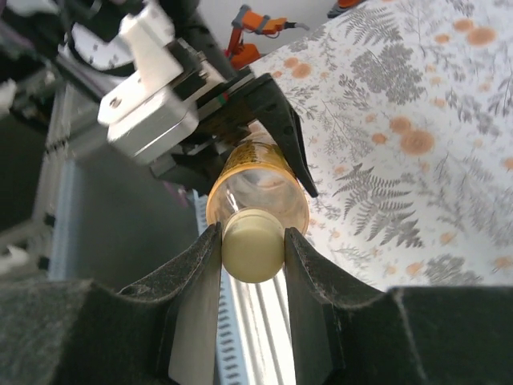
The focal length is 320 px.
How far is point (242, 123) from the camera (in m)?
0.232
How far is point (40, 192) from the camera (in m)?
0.841
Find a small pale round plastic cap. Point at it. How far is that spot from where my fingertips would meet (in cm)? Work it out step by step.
Where the fingertips would meet: at (254, 231), depth ≈ 14.9 cm
Small pale round plastic cap: at (252, 245), depth ≈ 14.2 cm
Forward = object depth - fingertip depth = 14.2 - 14.9 = -0.7 cm
Right of the fingertips ≈ -0.1 cm
Down from the fingertips ≈ 0.5 cm
Total distance = √(forward² + right² + down²) = √((-0.7)² + (-0.1)² + 0.5²) = 0.9 cm
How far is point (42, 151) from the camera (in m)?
0.948
